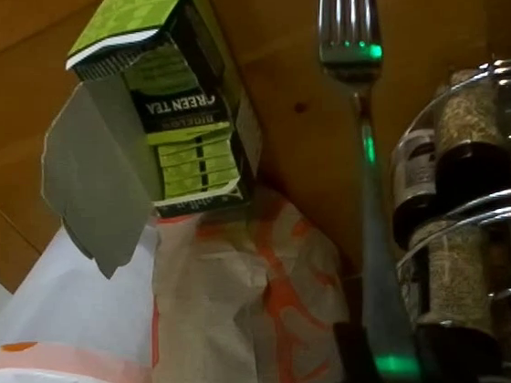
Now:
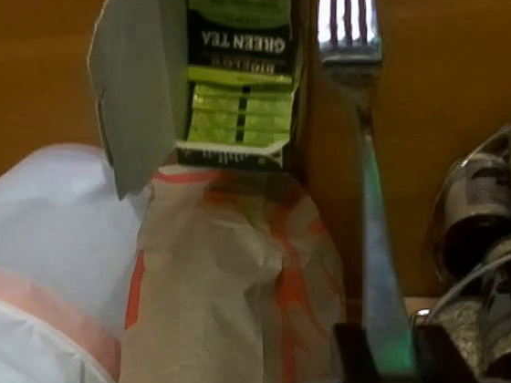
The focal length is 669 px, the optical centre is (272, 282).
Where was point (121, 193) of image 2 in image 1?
[108, 273]
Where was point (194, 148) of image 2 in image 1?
[169, 203]
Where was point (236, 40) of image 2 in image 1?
[175, 104]
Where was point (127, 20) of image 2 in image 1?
[69, 140]
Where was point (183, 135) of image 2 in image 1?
[159, 193]
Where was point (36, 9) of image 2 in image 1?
[21, 117]
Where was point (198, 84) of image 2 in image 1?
[159, 146]
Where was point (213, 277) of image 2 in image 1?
[207, 311]
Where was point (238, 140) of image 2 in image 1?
[204, 184]
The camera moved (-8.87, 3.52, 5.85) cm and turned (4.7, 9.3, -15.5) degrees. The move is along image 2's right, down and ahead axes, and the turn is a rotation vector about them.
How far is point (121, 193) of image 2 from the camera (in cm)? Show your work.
Match in image 1: (108, 273)
Lens distortion: small
Without the rotation = (108, 273) rotated by (-4.7, -9.3, 15.5) degrees = (-10, 267)
Disparity in x = -10 - 121 = -131 px
Pixels from centre = -10 - 272 = -282 px
Depth = (focal length * move right - pixels from centre * move ahead) / disparity = (669 * (-8.87) - (-282) * 5.85) / (-131) = (-5934.03 - (-1649.7)) / (-131) = -4284.33 / (-131) = 32.7 cm
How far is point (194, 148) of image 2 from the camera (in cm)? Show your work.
Match in image 1: (169, 203)
Lens distortion: small
Without the rotation = (169, 203) rotated by (-4.7, -9.3, 15.5) degrees = (75, 216)
Disparity in x = 75 - 194 = -119 px
Pixels from centre = 75 - 272 = -197 px
Depth = (focal length * move right - pixels from centre * move ahead) / disparity = (669 * (-8.87) - (-197) * 5.85) / (-119) = (-5934.03 - (-1152.45)) / (-119) = -4781.58 / (-119) = 40.2 cm
